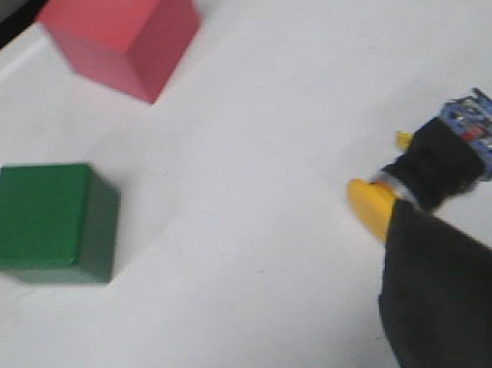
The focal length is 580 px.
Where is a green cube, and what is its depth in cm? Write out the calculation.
Location: (51, 232)
Endpoints: (52, 165), (52, 281)
Span in the image = 281 - 165 = 116 px
Physical span: about 5.8 cm
Distance from the camera = focal length * physical span / span in the image = 580 * 5.8 / 116 = 29.0 cm
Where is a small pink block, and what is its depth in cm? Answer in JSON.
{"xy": [120, 17], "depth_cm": 30.2}
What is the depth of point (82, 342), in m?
0.29
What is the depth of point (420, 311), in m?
0.10
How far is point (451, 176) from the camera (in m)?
0.25
